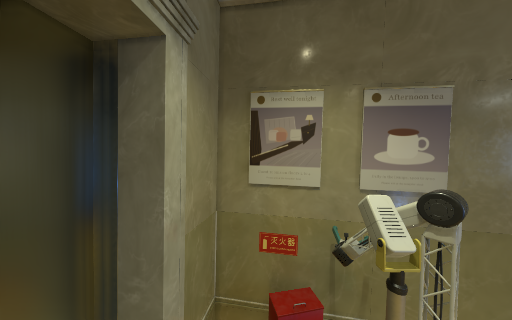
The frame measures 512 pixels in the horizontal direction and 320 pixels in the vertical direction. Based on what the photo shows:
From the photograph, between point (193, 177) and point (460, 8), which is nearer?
point (193, 177)

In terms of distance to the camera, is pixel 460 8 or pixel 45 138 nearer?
pixel 45 138

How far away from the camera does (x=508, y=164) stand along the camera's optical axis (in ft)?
4.244

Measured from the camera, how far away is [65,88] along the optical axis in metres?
0.851

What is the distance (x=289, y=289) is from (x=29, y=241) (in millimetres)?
1669

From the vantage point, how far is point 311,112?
1479 millimetres

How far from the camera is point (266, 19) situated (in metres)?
1.533

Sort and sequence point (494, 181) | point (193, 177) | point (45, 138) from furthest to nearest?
1. point (494, 181)
2. point (193, 177)
3. point (45, 138)

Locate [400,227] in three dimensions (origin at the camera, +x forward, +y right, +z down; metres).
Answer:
(0.646, 0.515, 0.241)

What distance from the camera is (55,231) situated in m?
0.831

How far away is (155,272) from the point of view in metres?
0.938

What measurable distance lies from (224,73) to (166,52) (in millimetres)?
763

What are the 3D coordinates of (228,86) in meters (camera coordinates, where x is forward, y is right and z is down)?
(1.602, -0.243, -0.650)

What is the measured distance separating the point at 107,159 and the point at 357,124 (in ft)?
5.548

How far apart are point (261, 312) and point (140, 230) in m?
1.347

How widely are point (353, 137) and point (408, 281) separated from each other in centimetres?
120.4

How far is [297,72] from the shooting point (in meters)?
1.506

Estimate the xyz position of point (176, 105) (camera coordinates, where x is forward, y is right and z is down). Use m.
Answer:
(0.993, -0.435, -0.298)

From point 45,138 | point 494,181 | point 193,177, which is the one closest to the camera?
point 45,138

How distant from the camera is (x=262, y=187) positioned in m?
1.580

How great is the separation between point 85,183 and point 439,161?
229.2 cm

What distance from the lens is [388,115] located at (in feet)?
4.561
